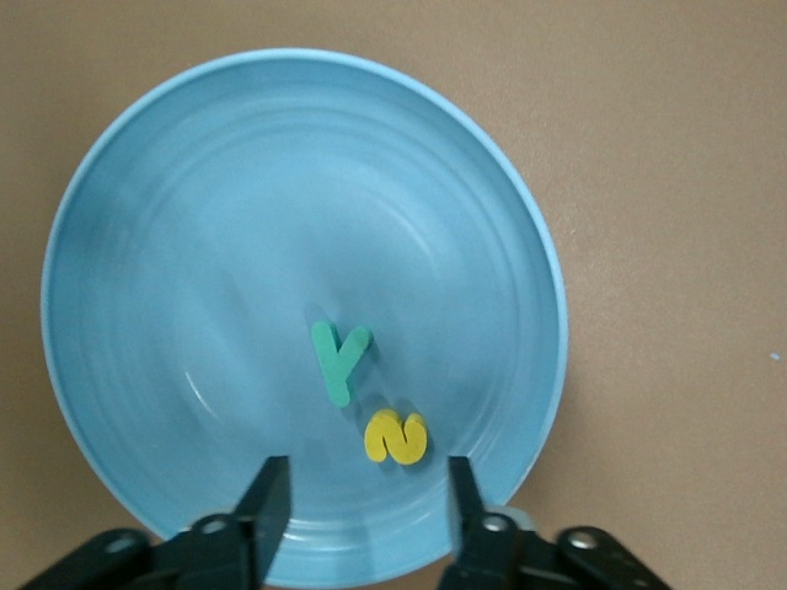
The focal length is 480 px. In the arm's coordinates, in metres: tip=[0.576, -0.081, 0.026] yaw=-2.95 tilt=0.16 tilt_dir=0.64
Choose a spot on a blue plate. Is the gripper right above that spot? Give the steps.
Blue plate: pixel (246, 221)
Spot straight below the gripper: (380, 448)
Gap right in the picture ≈ -0.052 m
Gap up in the picture ≈ 0.090 m
Picture right, in the arm's axes = (cos(yaw), sin(yaw)) = (cos(-2.95), sin(-2.95)) = (-0.982, -0.190)
Picture up, in the arm's axes = (-sin(yaw), cos(yaw)) = (0.190, -0.982)
Move = gap right · picture right + gap up · picture up = -0.052 · (-0.982, -0.190) + 0.090 · (0.190, -0.982) = (0.068, -0.079) m
New position = tip + move = (0.576, -0.081) + (0.068, -0.079) = (0.644, -0.160) m
Distance to move = √(0.068² + (-0.079)²) = 0.104 m
Lined up (within 0.02 m)? 0.104 ≥ 0.02, so no
